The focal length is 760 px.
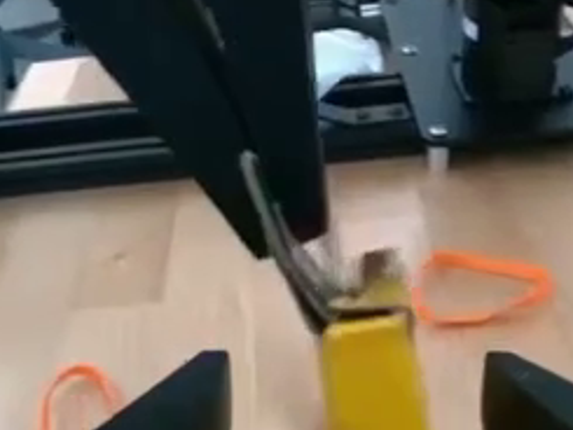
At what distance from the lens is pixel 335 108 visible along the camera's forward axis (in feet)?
1.539

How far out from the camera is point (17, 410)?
13.21 inches

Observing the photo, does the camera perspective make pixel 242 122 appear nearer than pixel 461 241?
Yes

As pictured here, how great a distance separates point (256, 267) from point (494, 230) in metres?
0.127

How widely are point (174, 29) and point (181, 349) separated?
28.5cm

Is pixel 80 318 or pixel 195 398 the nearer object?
pixel 195 398

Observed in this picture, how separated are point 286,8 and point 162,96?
0.055ft

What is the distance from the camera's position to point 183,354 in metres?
0.351

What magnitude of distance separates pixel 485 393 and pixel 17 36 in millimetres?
2597

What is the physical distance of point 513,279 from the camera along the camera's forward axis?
1.203ft

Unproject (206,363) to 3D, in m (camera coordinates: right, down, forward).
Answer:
(-0.010, 0.019, 0.096)

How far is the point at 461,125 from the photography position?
44.2 cm

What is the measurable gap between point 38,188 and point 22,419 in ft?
0.595

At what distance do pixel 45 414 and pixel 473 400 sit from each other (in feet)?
0.607

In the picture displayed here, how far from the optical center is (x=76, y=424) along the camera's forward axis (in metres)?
0.325

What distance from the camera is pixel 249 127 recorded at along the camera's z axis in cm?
8.6

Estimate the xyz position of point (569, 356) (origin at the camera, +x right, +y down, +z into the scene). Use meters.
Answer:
(0.123, 0.062, 0.326)

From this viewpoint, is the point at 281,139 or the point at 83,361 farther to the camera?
the point at 83,361

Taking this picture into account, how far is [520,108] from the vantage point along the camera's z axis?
448 mm

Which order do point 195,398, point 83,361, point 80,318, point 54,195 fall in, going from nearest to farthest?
point 195,398 → point 83,361 → point 80,318 → point 54,195

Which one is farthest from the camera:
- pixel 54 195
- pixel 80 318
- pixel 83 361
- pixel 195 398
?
pixel 54 195

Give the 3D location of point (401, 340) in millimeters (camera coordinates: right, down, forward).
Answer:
(11, 12, 72)

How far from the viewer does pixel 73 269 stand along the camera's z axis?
410mm
